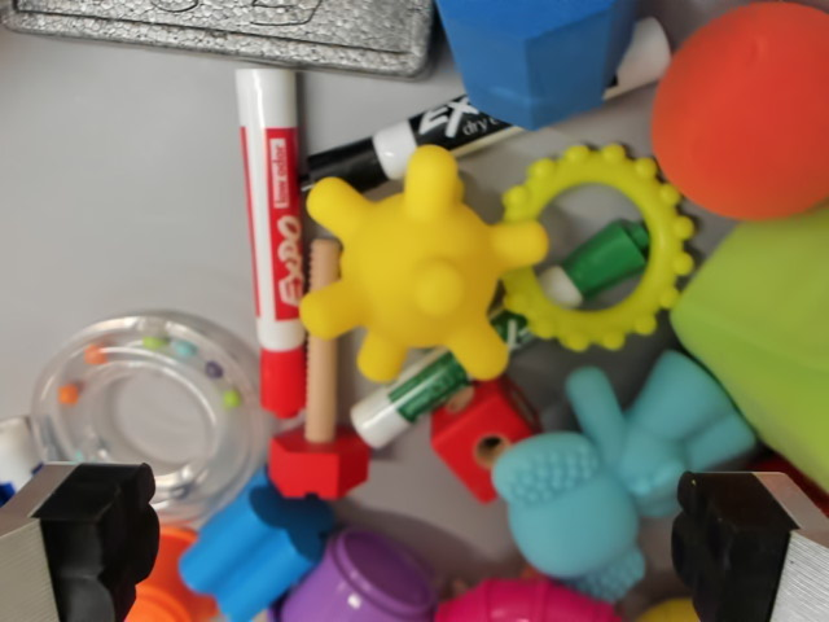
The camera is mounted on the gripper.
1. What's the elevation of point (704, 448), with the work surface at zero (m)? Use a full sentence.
Measured up from the work surface, point (704, 448) is at 0.026 m.
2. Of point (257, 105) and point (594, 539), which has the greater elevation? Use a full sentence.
The one that's higher is point (594, 539).
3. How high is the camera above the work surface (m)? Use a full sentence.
The lens's height over the work surface is 0.231 m.
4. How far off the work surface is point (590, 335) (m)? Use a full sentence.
Measured up from the work surface, point (590, 335) is at 0.022 m.
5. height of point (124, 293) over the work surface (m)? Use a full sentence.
Measured up from the work surface, point (124, 293) is at 0.000 m.
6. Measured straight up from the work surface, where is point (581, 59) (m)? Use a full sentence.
Measured up from the work surface, point (581, 59) is at 0.049 m.
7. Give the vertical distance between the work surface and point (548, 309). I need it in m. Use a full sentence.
Measured up from the work surface, point (548, 309) is at 0.021 m.
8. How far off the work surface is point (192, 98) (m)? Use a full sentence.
Measured up from the work surface, point (192, 98) is at 0.000 m.
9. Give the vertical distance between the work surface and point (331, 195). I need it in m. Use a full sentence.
Measured up from the work surface, point (331, 195) is at 0.033 m.
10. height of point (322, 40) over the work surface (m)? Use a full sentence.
Point (322, 40) is 0.023 m above the work surface.
